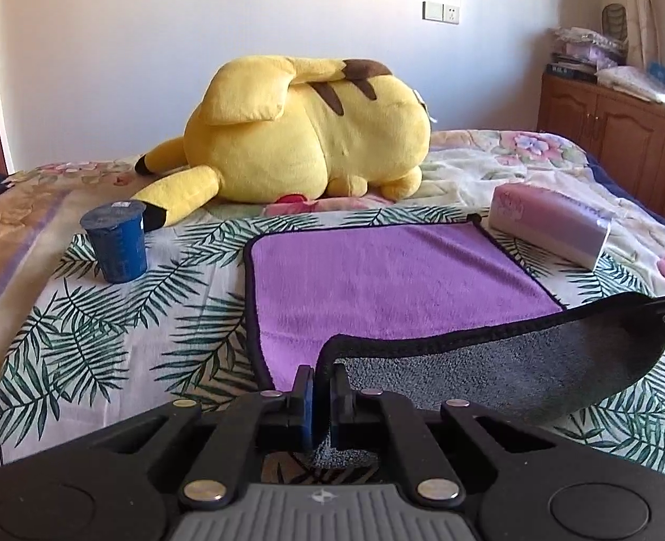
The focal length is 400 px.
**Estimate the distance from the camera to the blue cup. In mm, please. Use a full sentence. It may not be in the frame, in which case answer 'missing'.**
The range from the camera to the blue cup is 316 mm.

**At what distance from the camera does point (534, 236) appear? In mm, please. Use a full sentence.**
Point (534, 236) sits 425 mm from the camera.

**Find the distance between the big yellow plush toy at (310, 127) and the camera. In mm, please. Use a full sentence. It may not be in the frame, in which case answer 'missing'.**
Measured from the camera, the big yellow plush toy at (310, 127) is 528 mm away.

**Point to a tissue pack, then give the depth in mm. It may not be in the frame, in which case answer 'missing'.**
(552, 228), 406 mm

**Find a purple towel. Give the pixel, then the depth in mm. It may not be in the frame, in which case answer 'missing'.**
(390, 276), 352 mm

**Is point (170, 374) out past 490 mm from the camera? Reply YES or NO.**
NO.

